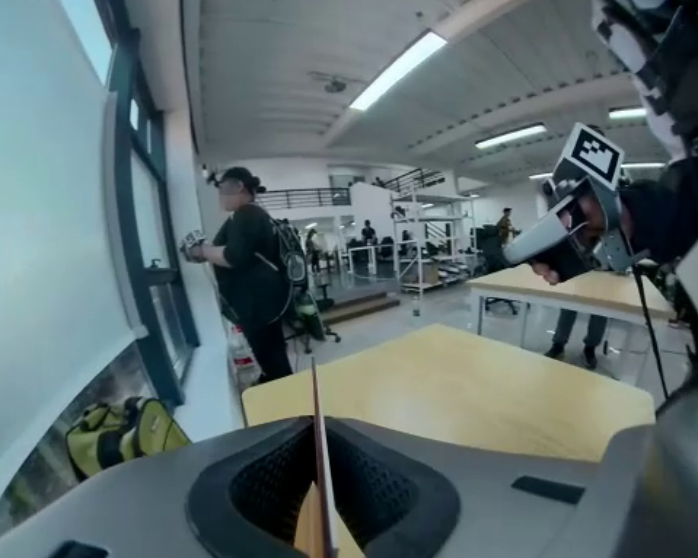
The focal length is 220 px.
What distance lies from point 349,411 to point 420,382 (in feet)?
0.53

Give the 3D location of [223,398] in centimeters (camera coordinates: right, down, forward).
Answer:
(-59.5, 56.9, 85.1)

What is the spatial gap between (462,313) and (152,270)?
3247 millimetres

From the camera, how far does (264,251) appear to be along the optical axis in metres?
1.11

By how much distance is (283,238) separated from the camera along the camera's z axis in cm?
120.1

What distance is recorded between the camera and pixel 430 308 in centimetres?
316.0

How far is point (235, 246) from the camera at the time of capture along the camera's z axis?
3.362ft

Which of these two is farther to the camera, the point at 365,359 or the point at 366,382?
the point at 365,359

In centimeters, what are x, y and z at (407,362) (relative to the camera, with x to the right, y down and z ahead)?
(14.1, 19.2, 49.4)

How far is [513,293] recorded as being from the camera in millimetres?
961

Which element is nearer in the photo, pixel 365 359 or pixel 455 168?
pixel 365 359

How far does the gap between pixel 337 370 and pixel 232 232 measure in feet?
3.04

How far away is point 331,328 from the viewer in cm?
270.7

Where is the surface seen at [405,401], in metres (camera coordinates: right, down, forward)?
(0.110, 0.219, 0.363)

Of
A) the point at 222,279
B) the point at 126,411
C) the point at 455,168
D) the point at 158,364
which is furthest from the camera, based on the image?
the point at 455,168

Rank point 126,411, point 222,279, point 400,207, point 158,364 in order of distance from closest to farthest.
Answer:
point 126,411, point 158,364, point 222,279, point 400,207

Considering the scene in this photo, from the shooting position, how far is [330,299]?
2.41 m

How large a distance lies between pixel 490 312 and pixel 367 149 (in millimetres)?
3266

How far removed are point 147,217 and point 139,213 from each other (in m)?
0.17

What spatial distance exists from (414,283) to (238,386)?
11.421 ft

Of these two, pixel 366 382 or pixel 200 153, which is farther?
pixel 200 153

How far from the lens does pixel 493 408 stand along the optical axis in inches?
12.41

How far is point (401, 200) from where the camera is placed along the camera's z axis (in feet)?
13.43
